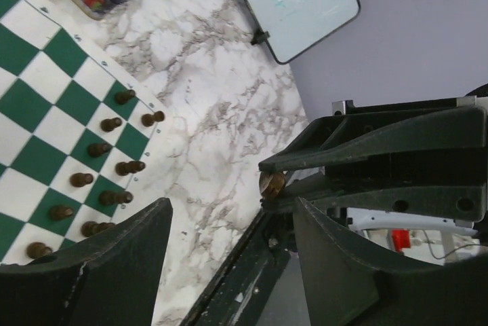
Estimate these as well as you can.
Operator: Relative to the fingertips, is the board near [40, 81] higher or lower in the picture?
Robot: Higher.
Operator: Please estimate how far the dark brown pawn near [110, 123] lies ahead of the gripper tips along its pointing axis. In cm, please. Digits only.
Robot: 16.6
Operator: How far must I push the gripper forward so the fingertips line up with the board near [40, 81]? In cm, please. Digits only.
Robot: 16.9
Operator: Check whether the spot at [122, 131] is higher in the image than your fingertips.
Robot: Yes.
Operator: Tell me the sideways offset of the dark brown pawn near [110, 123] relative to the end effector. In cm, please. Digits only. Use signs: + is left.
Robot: 14.3
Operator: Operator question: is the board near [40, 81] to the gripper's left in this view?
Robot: Yes.
